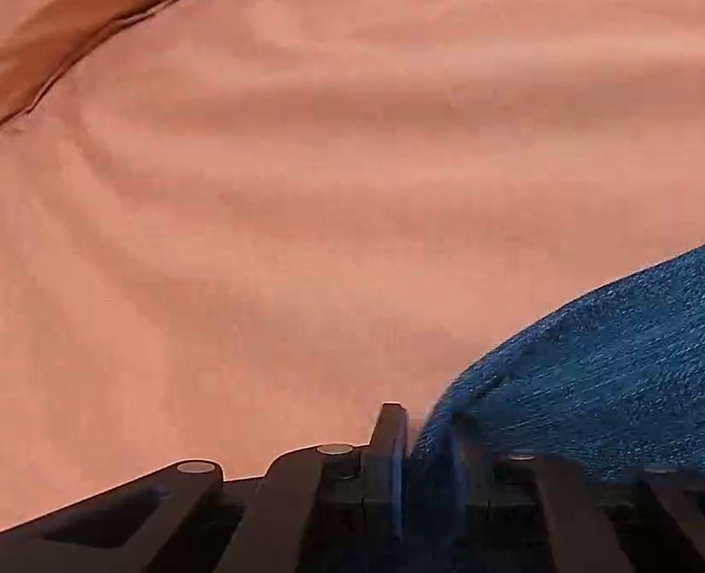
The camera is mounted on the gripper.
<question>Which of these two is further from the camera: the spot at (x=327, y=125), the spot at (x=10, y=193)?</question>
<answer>The spot at (x=10, y=193)</answer>
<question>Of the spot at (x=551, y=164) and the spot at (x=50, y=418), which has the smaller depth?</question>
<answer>The spot at (x=551, y=164)</answer>
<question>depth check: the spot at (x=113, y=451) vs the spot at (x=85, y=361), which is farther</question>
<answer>The spot at (x=85, y=361)</answer>
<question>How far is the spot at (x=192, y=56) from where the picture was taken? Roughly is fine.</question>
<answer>39 centimetres</answer>
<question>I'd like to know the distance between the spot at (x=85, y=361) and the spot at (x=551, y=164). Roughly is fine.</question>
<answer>22 centimetres</answer>
